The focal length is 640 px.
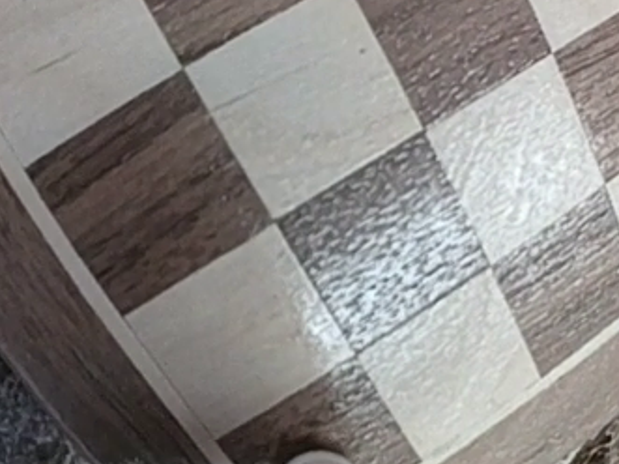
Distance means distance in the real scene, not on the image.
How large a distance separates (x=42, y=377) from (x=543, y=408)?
0.332ft

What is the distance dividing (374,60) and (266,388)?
2.39 inches

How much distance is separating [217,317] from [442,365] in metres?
0.045

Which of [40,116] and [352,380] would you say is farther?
[352,380]

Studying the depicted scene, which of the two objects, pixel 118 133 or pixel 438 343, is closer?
pixel 118 133

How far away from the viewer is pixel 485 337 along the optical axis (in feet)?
0.400

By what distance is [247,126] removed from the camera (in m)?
0.103

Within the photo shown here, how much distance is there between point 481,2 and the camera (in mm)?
107

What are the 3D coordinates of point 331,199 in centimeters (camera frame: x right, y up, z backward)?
(0.4, 0.6, -10.9)

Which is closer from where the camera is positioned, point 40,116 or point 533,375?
point 40,116

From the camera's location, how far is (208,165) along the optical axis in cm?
10.3

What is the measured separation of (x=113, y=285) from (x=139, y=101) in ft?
0.100

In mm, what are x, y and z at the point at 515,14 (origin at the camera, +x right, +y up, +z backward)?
(38, 40, -109)

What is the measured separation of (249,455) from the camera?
0.116 m

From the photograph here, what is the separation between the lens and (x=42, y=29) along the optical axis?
9.3 cm

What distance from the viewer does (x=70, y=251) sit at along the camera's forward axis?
3.98 inches

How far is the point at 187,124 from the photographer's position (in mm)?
101

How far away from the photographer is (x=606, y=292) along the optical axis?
0.417 feet

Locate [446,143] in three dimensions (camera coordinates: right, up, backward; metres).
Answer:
(0.024, 0.016, -0.111)

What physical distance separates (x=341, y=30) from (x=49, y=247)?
0.060 meters

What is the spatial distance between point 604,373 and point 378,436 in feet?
0.179
